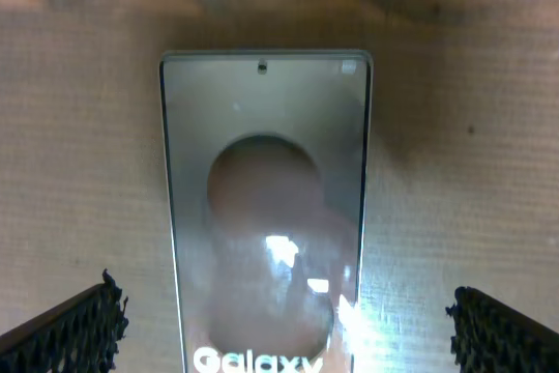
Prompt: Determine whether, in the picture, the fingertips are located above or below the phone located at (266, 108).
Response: below

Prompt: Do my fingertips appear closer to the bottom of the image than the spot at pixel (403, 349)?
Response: no

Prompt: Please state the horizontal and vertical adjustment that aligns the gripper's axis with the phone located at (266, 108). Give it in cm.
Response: 1.0 to the left, 4.4 up

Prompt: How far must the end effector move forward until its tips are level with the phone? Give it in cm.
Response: 5.2

